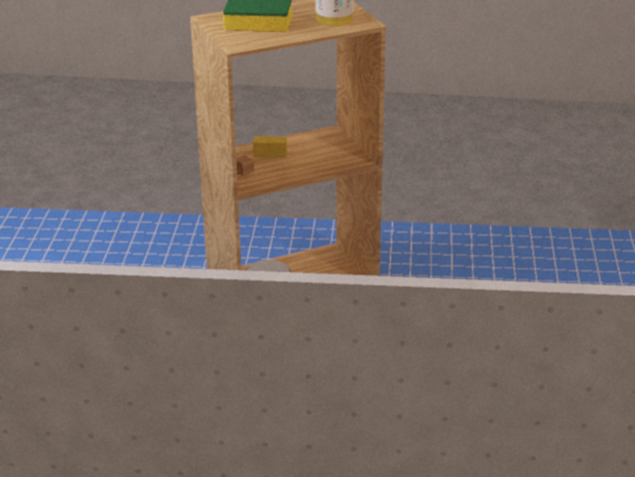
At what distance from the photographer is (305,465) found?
1.645m

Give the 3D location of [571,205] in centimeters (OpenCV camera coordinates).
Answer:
(79.9, -10.5, 385.3)

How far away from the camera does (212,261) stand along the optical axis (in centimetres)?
221.4

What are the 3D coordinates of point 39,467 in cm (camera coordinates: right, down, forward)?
(-38.4, 31.6, 168.7)

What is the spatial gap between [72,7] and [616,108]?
2.042m

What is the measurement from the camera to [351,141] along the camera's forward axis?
7.129 feet

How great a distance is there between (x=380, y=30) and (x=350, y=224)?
1.432 ft

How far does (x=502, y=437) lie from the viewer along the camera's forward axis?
1592mm

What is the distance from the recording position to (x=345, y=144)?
2.163 m

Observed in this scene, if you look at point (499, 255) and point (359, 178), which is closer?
point (359, 178)

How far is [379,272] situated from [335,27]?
47.9 cm

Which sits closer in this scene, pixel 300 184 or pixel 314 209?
pixel 300 184

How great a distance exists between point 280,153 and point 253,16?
0.275 meters

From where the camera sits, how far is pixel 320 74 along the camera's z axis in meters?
4.576

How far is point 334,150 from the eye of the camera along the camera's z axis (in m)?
2.144

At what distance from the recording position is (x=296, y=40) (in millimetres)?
1918

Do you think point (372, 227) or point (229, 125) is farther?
point (372, 227)
